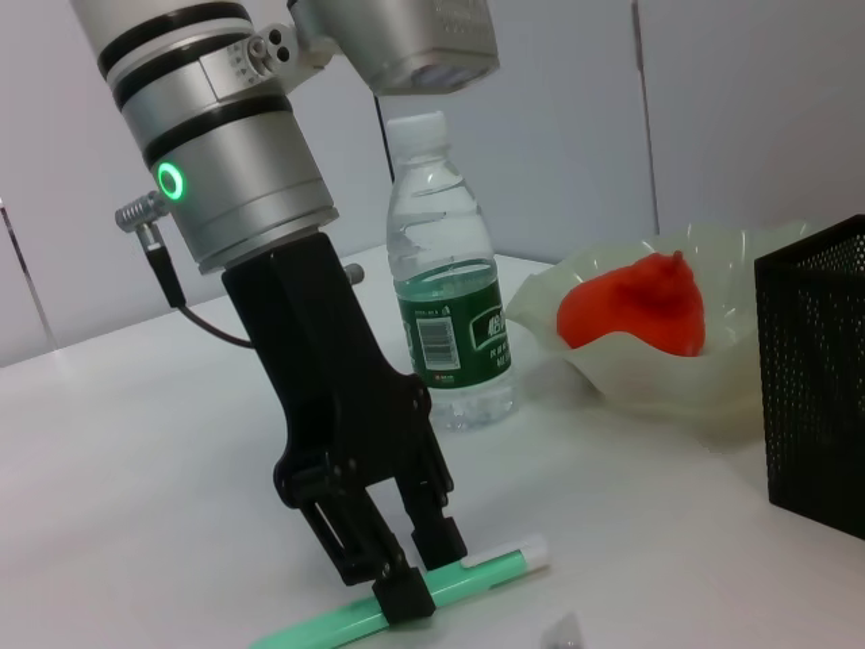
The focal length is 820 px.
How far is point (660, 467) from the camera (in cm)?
40.0
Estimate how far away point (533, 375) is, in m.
0.532
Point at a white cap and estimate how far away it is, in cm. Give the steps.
Pixel: (412, 135)
Edge pixels: (388, 141), (446, 130)
Apparent span = √((446 - 388)² + (141 - 130)²) = 59 px
True span ≈ 3.1 cm
Depth = focal length × true span / apparent span = 820 × 3.1 / 59 = 43.1 cm
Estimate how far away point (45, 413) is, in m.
0.635
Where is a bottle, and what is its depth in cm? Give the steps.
Pixel: (439, 246)
Edge pixels: (410, 117), (478, 425)
Apparent span = √((478 - 410)² + (425 - 117)²) = 315 px
True span ≈ 17.6 cm
Depth = focal length × true span / apparent span = 820 × 17.6 / 315 = 45.8 cm
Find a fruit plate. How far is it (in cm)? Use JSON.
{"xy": [631, 372], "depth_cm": 42.1}
